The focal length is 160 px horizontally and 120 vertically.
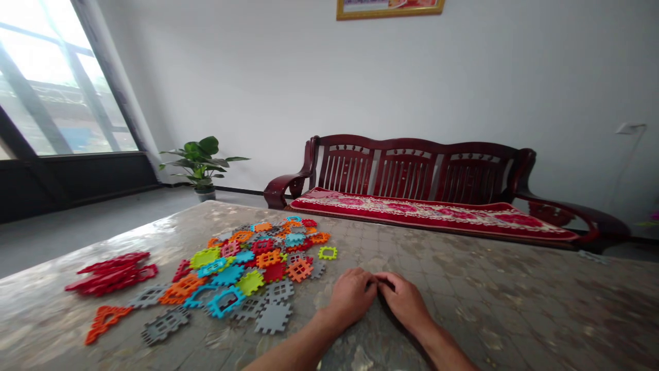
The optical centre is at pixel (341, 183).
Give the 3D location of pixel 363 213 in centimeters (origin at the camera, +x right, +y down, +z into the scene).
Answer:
(13.1, 23.7, 97.3)

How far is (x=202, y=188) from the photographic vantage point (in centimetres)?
171.0

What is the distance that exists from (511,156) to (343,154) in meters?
1.289

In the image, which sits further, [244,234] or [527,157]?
[527,157]

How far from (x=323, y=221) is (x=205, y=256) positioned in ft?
1.202

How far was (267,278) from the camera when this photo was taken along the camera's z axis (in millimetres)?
371

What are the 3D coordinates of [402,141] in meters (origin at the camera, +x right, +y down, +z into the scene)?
(0.497, -0.453, 1.324)

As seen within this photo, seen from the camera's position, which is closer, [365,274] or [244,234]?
[365,274]

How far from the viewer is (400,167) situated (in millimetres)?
1366

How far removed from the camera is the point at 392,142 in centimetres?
133.4

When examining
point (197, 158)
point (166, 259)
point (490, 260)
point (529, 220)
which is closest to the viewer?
point (166, 259)

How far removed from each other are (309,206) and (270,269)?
0.639 meters

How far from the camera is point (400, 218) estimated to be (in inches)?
36.57

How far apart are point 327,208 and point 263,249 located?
22.33 inches

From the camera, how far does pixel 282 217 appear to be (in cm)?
67.7

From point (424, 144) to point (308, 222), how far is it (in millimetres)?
1222

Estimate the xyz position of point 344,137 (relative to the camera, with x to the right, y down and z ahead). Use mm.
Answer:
(24, -522, 1402)

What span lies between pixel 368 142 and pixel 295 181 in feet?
2.421

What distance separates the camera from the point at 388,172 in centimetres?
138.5

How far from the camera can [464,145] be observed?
1263 mm

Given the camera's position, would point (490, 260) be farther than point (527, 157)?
No

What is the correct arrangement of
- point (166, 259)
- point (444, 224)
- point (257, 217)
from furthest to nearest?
1. point (444, 224)
2. point (257, 217)
3. point (166, 259)

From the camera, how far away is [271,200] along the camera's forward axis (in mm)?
980
